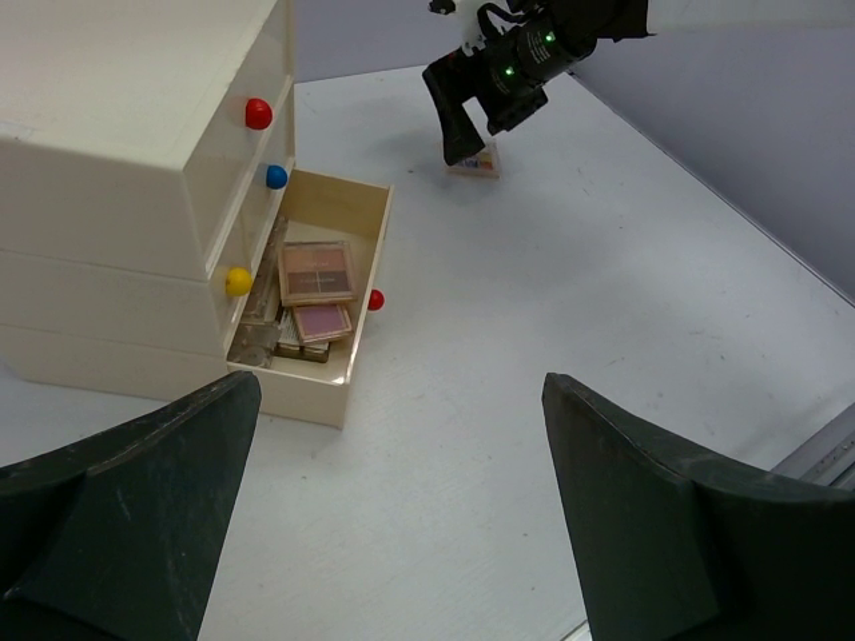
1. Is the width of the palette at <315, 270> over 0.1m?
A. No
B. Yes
A
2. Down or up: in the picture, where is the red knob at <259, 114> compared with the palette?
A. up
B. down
A
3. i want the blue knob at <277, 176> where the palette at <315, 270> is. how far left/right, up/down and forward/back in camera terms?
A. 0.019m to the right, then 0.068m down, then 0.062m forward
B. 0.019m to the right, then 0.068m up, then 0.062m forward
A
